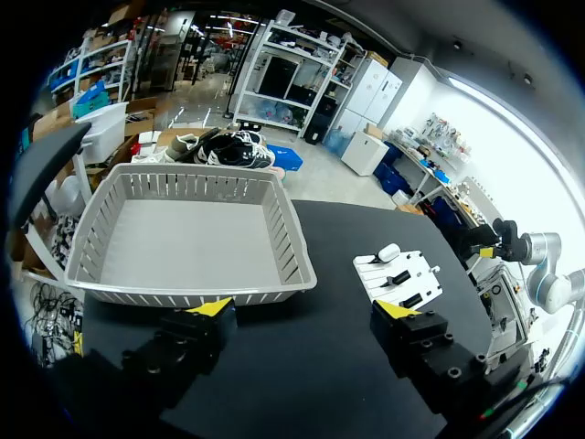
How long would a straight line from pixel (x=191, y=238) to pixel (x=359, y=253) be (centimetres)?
34.8 centimetres
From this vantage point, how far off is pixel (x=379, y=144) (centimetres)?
245.8 centimetres
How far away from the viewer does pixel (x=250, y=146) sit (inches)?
24.5 inches
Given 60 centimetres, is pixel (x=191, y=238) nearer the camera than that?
yes
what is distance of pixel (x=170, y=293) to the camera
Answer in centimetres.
15.3 centimetres
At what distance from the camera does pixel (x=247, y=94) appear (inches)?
88.4 inches
